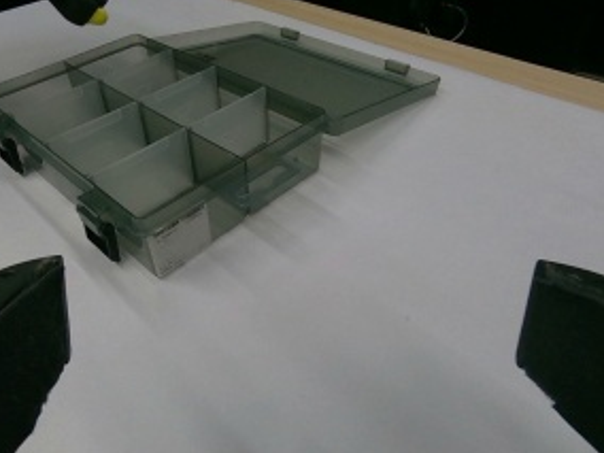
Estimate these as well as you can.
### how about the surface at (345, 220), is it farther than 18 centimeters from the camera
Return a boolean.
True

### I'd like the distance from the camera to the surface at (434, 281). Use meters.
0.233 meters

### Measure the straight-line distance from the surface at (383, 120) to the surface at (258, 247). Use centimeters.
15.4 centimeters

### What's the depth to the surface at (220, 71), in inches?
12.3 inches

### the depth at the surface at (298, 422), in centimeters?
17.8 centimeters

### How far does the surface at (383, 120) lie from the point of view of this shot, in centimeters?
34.4 centimeters

